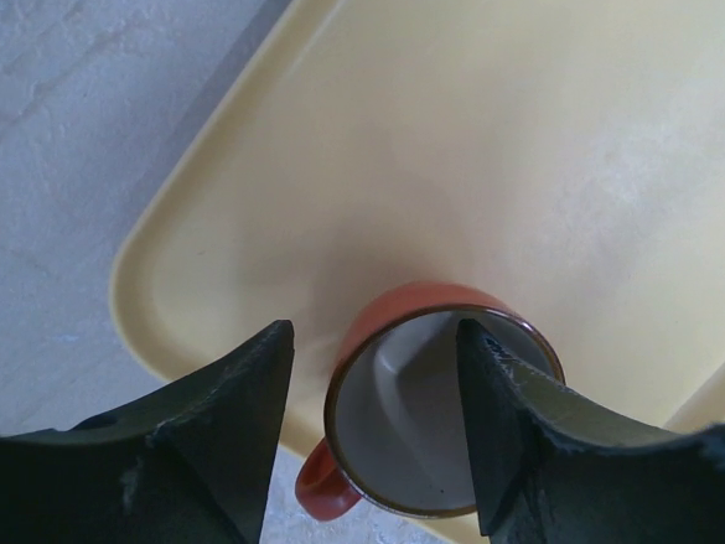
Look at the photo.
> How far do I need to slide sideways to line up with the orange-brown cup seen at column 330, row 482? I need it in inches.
0.5 in to the left
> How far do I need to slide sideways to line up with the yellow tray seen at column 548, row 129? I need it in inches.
2.3 in to the right
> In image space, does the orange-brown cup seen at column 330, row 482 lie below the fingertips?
yes
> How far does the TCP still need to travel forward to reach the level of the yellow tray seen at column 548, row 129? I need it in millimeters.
60 mm
